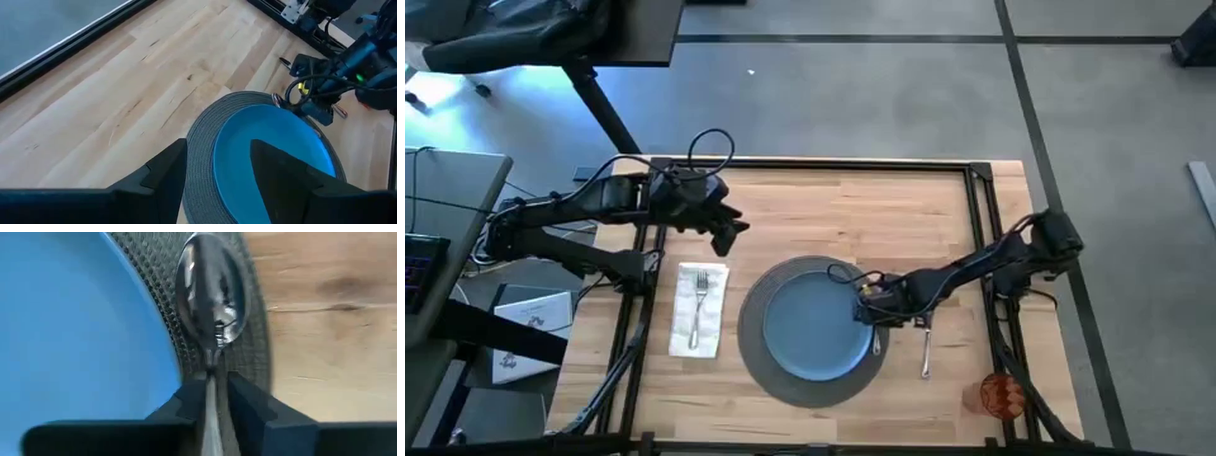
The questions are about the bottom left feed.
Forward distance along the gripper's pointing direction, fingertips to the plate at x=74, y=338? Report lengths in cm. Use a full sentence. The approach-axis offset between the TCP and the plate at x=74, y=338 is 2.7 cm.
how far is the hand from the spoon at x=211, y=291 at the finger tips
Report lengths in cm. Use a full sentence. From the fingertips, the distance to the spoon at x=211, y=291 comes to 4.8 cm.
Distance and direction, both horizontal and vertical, from the gripper's aim to the plate at x=74, y=338? Report lengths in cm. Use a full sentence. The lateral and vertical move bringing the gripper in line with the plate at x=74, y=338 is 9.1 cm to the left and 1.4 cm up.
